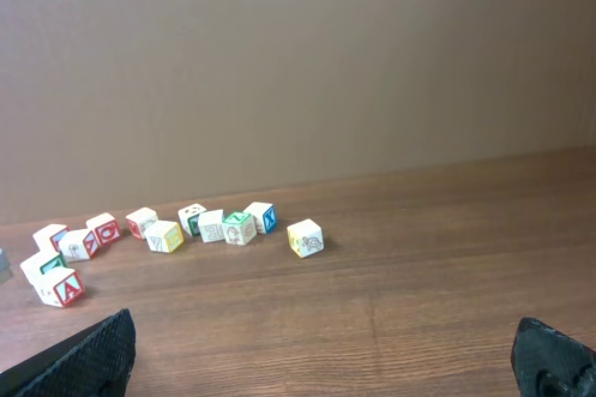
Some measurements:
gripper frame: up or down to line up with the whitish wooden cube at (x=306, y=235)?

To aim directly at the whitish wooden cube at (x=306, y=235), the end effector must shift, in its own frame, down.

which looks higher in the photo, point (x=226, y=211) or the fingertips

Point (x=226, y=211) is higher in the photo.

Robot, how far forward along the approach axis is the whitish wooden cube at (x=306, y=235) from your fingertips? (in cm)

Roughly 31.3 cm.

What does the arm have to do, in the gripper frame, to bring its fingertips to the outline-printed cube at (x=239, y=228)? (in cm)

Move the gripper 10.8 cm left, 16.8 cm down and 34.8 cm forward.

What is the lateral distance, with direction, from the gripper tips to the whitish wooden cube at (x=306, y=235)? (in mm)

About 23 mm left, I think.

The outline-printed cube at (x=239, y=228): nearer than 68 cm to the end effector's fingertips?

Yes.

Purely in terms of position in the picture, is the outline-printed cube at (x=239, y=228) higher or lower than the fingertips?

The outline-printed cube at (x=239, y=228) is higher in the picture.

